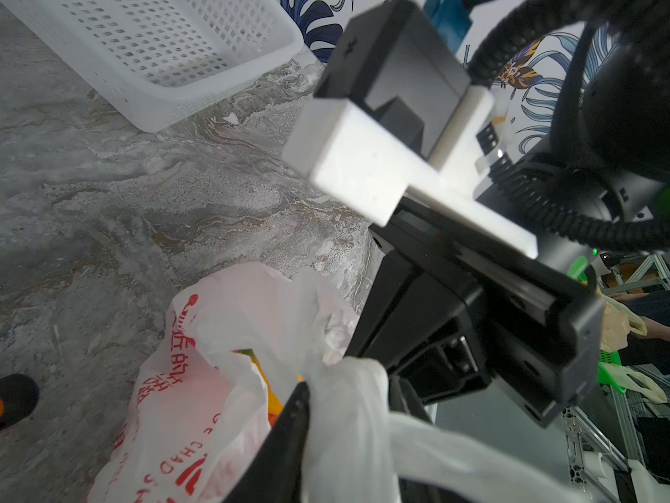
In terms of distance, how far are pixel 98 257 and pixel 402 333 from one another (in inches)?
11.15

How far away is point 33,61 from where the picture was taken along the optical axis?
29.2 cm

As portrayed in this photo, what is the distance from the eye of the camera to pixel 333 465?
0.068 metres

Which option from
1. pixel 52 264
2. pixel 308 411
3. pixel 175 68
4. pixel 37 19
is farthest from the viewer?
pixel 175 68

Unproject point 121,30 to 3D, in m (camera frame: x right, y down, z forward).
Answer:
(-0.259, -0.253, 0.351)

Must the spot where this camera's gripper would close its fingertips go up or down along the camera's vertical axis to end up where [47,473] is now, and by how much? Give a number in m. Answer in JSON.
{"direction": "down", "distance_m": 0.097}

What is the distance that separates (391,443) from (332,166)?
0.208 feet

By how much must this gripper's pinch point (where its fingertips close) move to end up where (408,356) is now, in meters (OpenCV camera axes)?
(0.026, -0.002, 0.029)

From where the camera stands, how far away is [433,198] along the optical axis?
8.0 centimetres

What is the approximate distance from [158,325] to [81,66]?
25.0 centimetres

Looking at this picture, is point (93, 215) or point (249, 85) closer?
point (93, 215)

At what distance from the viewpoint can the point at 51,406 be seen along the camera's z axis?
0.227 meters

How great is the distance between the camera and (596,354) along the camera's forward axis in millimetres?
102

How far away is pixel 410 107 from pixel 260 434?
0.617 feet

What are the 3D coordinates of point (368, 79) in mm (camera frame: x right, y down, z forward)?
(8, -37, 63)

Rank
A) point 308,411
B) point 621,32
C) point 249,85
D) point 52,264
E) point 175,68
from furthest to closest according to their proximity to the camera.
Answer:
1. point 249,85
2. point 175,68
3. point 52,264
4. point 308,411
5. point 621,32

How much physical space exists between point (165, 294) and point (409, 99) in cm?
29.6

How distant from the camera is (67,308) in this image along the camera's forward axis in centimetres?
24.8

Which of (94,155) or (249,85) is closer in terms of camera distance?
(94,155)

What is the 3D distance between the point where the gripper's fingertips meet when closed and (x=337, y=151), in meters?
0.076

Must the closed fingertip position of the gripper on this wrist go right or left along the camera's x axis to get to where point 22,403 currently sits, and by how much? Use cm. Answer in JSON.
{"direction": "left", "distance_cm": 20.7}

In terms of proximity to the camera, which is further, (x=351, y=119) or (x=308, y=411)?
(x=308, y=411)

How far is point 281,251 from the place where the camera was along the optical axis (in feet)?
1.236

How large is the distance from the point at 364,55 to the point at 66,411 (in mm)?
306

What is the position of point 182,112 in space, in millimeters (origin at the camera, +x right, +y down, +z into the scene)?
(-169, -147, 323)

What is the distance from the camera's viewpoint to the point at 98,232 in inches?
10.86

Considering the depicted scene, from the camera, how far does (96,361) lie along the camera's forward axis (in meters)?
0.248
